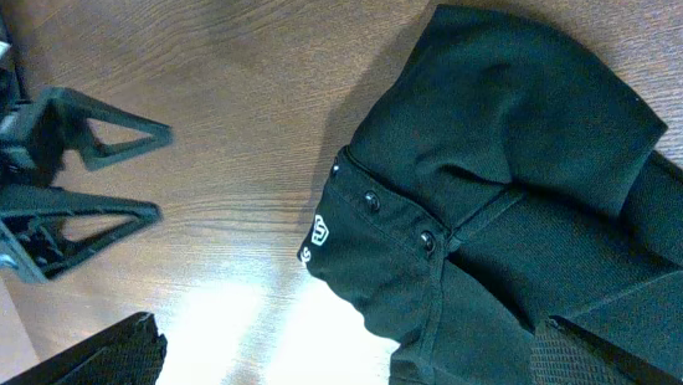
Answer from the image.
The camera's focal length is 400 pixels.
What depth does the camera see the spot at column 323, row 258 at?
292mm.
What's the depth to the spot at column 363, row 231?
257mm.
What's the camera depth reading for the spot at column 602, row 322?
192mm.
